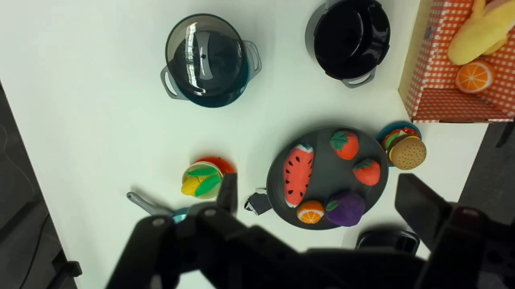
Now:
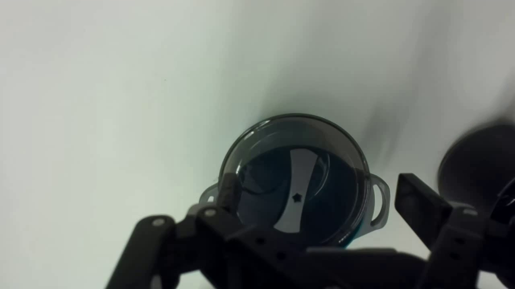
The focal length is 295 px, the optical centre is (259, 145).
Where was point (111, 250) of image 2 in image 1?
[127, 139]
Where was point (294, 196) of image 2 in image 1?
[202, 56]
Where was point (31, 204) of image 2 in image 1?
[73, 118]
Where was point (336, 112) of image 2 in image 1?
[233, 17]
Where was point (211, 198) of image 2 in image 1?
[166, 73]
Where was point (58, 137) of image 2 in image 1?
[78, 69]
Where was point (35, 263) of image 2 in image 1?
[85, 158]
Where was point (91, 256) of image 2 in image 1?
[116, 146]
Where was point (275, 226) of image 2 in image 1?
[199, 77]
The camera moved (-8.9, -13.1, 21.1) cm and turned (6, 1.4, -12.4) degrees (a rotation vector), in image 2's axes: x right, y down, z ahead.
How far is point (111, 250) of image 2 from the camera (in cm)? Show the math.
In image 1: (127, 139)
Lens distortion: small
Without the rotation = (127, 139) rotated by (-6, -1.4, 12.4) degrees = (120, 140)
Parallax in y = 140 - 250 = -110 px
Pixels from centre = 140 - 145 = -5 px
Depth = (focal length * move down - pixels from centre * move ahead) / parallax = (295 * (-13.1) - (-5) * 21.1) / (-110) = (-3864.5 - (-105.5)) / (-110) = -3759 / (-110) = 34.2 cm
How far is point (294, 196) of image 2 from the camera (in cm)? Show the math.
In image 1: (202, 56)
Lens distortion: small
Without the rotation = (202, 56) rotated by (-6, -1.4, 12.4) degrees = (213, 78)
Parallax in y = 78 - 196 = -118 px
Pixels from centre = 78 - 145 = -67 px
Depth = (focal length * move down - pixels from centre * move ahead) / parallax = (295 * (-13.1) - (-67) * 21.1) / (-118) = (-3864.5 - (-1413.7)) / (-118) = -2450.8 / (-118) = 20.8 cm
